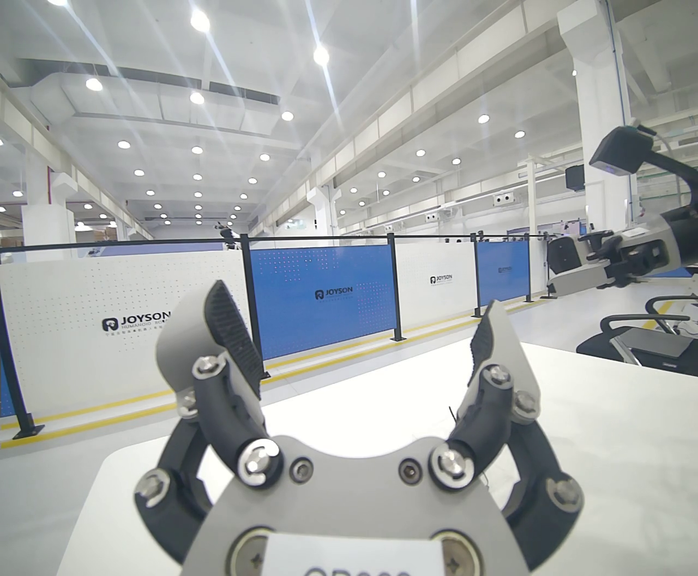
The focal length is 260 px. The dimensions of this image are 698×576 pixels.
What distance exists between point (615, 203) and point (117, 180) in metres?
9.836

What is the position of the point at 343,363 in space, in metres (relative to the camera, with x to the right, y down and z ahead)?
(-0.106, 0.671, 2.351)

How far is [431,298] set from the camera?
10.324 ft

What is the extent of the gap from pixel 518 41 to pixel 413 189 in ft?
11.021

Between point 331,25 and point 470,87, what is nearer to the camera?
point 331,25

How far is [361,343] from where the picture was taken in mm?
2814

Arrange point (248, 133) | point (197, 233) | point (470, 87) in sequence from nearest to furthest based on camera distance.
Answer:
point (470, 87)
point (248, 133)
point (197, 233)

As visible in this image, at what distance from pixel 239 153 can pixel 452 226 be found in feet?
17.309

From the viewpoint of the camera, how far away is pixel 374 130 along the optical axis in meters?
5.589

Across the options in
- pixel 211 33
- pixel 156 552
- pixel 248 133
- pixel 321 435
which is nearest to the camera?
pixel 156 552

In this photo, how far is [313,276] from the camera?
2.318 meters

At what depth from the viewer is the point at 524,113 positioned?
4720mm

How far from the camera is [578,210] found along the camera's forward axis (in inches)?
179.67

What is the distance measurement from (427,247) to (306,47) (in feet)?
13.171

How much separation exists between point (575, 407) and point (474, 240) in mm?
3372

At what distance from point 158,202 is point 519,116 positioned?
8.247 meters

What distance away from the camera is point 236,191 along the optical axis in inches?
269.14

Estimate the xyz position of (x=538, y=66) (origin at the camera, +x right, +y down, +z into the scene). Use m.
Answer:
(3.191, -3.893, 4.186)

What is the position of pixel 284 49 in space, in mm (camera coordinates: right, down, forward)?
(-1169, -3928, 4083)

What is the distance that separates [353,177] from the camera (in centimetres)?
659.7

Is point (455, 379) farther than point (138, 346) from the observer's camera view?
No

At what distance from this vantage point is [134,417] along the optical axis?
5.379 feet

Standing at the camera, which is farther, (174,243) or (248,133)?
(248,133)
